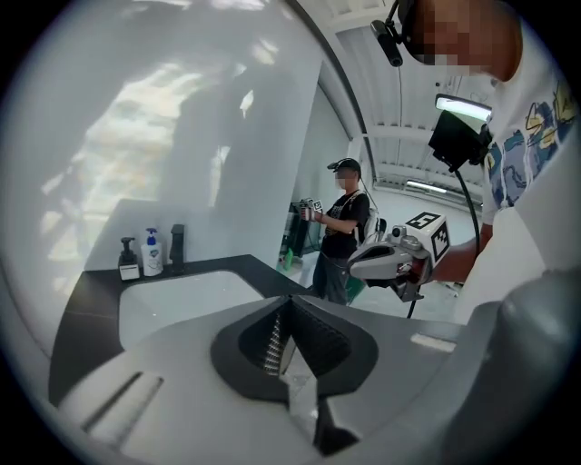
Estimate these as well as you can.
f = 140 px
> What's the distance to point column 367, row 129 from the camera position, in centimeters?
Close to 185.6 cm.
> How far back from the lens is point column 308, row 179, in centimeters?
Maybe 145.2 cm.
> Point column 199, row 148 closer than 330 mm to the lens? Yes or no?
no
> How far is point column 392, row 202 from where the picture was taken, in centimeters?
360.6 cm.
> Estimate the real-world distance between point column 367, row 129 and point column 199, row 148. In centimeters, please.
Estimated: 260.9 cm.
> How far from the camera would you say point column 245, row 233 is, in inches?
It's roughly 29.5 in from the lens.
